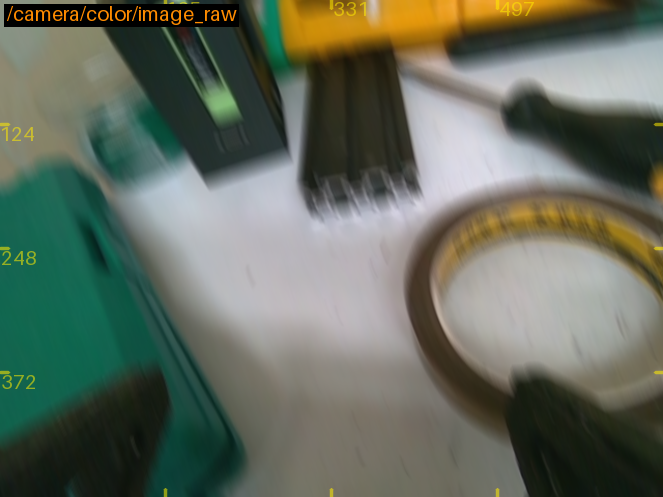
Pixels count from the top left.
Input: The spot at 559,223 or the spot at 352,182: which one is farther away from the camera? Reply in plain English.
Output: The spot at 352,182 is the farther one.
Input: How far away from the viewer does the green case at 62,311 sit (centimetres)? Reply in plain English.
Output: It's about 15.4 centimeters away.
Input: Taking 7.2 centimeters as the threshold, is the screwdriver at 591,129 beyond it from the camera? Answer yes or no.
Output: yes
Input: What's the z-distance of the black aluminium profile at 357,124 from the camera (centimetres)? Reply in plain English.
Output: Approximately 22.9 centimeters.
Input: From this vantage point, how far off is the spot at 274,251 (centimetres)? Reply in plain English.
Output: I'd estimate 20.9 centimeters.
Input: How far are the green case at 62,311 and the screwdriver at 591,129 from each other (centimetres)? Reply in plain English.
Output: Straight line: 23.0 centimeters.
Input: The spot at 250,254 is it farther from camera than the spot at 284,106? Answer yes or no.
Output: no
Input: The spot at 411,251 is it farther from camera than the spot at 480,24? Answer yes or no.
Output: no
